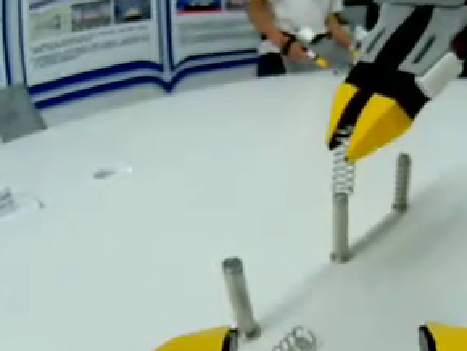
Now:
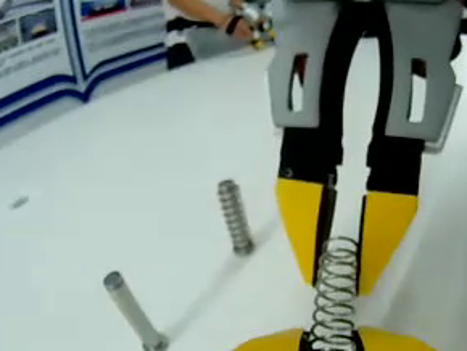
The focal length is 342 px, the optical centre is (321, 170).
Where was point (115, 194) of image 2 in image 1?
[209, 185]
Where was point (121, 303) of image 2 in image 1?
[232, 287]
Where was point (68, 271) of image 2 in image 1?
[157, 248]
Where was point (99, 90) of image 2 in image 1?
[184, 83]
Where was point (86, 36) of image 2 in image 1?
[178, 28]
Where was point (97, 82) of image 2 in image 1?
[183, 75]
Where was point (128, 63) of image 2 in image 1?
[216, 62]
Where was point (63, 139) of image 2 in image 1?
[152, 123]
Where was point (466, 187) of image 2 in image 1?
out of view
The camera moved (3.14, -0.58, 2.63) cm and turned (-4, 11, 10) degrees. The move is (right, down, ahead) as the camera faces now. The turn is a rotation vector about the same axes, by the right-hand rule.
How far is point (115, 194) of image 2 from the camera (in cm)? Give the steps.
Same point in image 1: (209, 185)
Lens distortion: too large to triangulate
Depth: about 34.6 cm
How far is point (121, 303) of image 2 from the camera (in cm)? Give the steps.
Same point in image 1: (232, 287)
Lens distortion: too large to triangulate
Depth: about 14.3 cm
